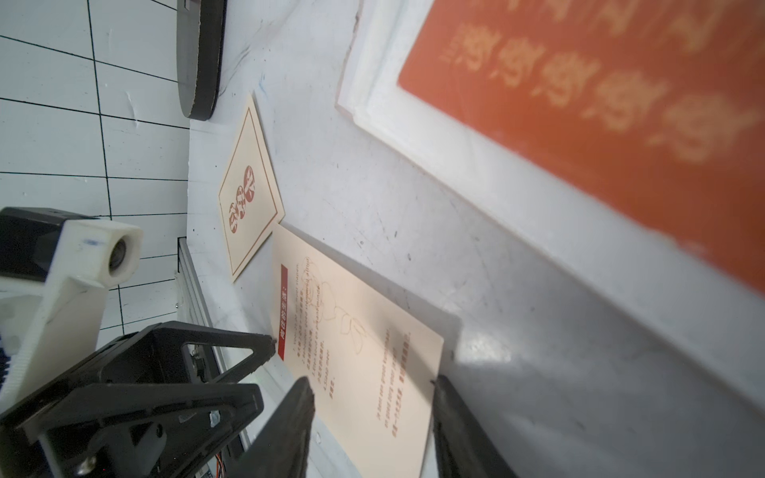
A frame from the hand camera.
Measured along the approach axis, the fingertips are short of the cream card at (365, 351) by 2.7 centimeters.
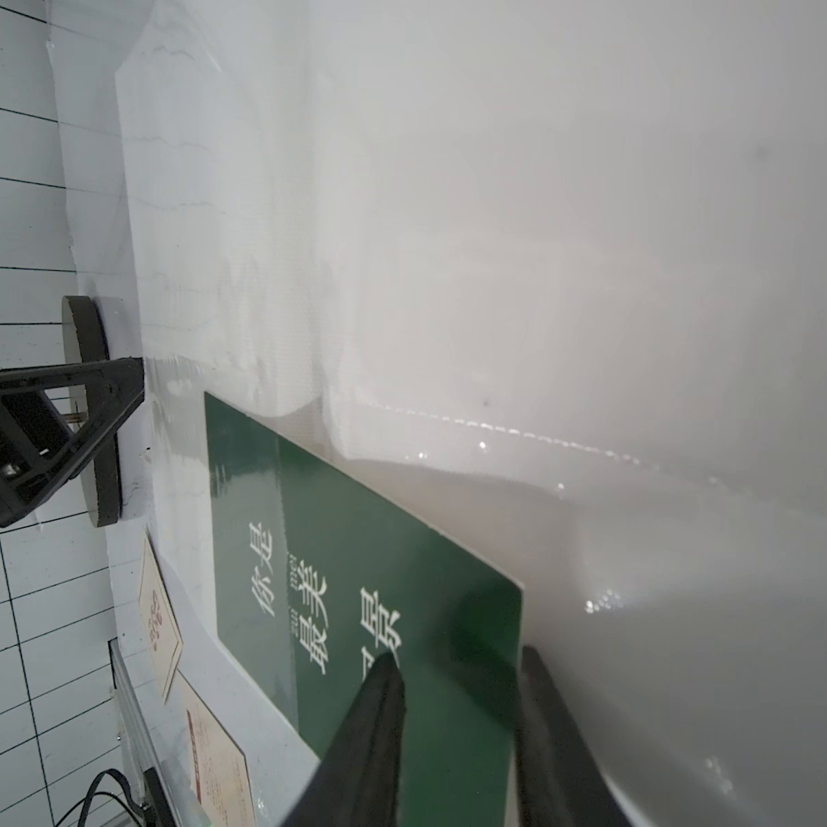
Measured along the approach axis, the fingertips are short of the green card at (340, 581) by 3.5 centimeters.
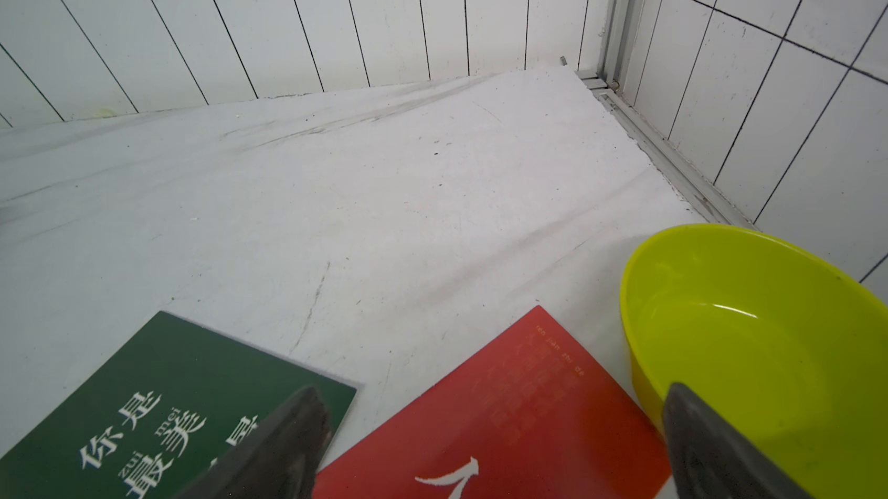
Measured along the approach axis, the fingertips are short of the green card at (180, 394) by 5.6 centimeters.
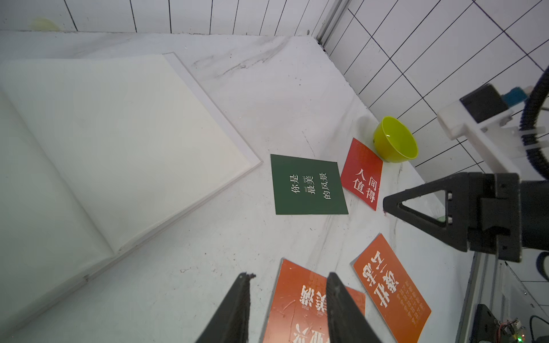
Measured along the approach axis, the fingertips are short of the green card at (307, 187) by 22.4 centimeters.
